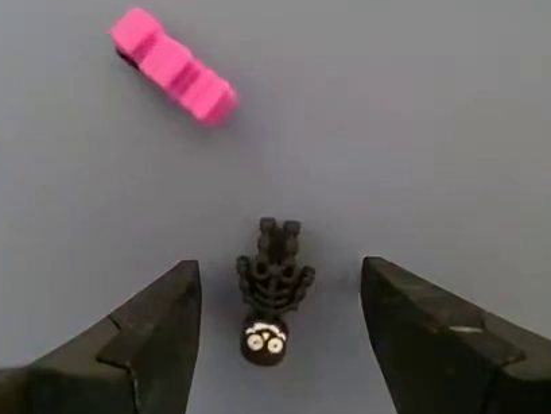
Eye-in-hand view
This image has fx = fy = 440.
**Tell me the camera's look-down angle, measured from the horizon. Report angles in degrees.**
89 degrees

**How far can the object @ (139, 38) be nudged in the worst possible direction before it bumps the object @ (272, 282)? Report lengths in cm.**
2.5cm

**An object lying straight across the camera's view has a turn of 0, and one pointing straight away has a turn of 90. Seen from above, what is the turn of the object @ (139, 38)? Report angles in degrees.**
43 degrees

